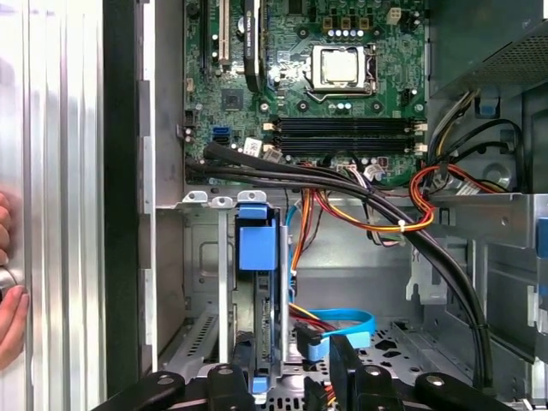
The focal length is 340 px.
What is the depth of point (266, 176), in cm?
27.3
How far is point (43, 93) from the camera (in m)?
0.359
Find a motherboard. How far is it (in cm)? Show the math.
Location: (295, 81)
Opposite edges: (185, 92), (425, 92)
Apparent span = 425 - 185 = 240 px
Physical span ~ 24.3 cm
Depth = focal length * physical span / apparent span = 340 * 24.3 / 240 = 34.4 cm
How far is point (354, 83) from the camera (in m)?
0.338
